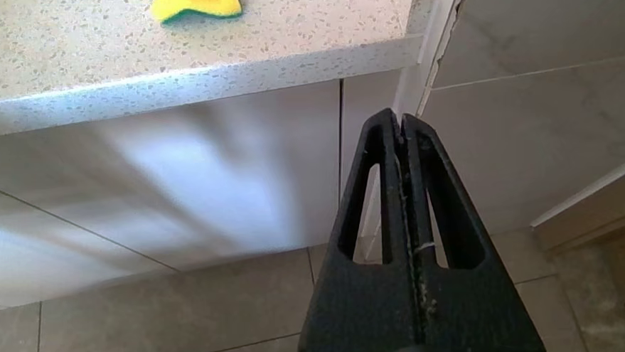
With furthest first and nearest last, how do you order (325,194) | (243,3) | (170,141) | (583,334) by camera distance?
(583,334) → (325,194) → (170,141) → (243,3)

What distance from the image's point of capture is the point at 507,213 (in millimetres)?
981

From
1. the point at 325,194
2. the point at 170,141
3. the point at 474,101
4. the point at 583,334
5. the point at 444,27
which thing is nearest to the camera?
the point at 444,27

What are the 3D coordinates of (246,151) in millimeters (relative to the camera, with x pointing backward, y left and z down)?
(-535, 76, -29)

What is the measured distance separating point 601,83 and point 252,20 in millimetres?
331

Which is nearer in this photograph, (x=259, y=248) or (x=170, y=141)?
(x=170, y=141)

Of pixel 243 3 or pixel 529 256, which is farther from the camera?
pixel 529 256

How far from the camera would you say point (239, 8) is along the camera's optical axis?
12.22 inches

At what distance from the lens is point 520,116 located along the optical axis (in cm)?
45.1

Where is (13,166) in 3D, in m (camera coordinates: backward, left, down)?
(-0.467, 0.290, -0.010)

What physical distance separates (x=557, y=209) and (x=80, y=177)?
3.140ft

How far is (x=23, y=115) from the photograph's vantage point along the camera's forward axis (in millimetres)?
327

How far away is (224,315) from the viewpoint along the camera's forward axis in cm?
116.7

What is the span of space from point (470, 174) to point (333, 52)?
389mm

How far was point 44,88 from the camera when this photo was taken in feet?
1.021

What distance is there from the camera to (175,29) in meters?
0.321

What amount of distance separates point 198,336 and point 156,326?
108 mm

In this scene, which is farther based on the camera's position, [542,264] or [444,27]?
[542,264]

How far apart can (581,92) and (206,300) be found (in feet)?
3.291

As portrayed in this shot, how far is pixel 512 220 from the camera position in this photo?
107.9 centimetres

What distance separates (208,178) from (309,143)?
0.147 m

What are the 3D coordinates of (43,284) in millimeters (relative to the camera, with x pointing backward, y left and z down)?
(-1015, 561, 224)

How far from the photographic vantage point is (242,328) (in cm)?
115.4
